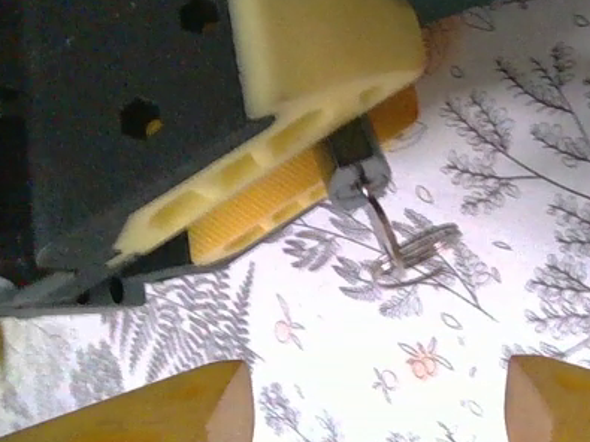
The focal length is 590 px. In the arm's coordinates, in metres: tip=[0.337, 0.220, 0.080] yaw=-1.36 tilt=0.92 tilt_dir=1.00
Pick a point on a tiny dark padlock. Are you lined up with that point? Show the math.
Tiny dark padlock: at (357, 169)
Going straight down, the gripper lands at: (565, 339)
Gap right in the image ~ -0.010 m
Gap up in the image ~ 0.037 m
Image right, in the arm's axes = (cos(yaw), sin(yaw)) = (cos(-1.36), sin(-1.36)) = (0.209, -0.978)
Image up, in the arm's axes = (-sin(yaw), cos(yaw)) = (0.978, 0.209)
Move = gap right * image right + gap up * image up = -0.010 * (0.209, -0.978) + 0.037 * (0.978, 0.209) = (0.034, 0.018) m
New position = tip + move = (0.337, 0.220) + (0.034, 0.018) = (0.371, 0.238) m
Distance to move = sqrt(0.034**2 + 0.018**2) = 0.038 m
Lined up (within 0.02 m)? 0.038 >= 0.02, so no
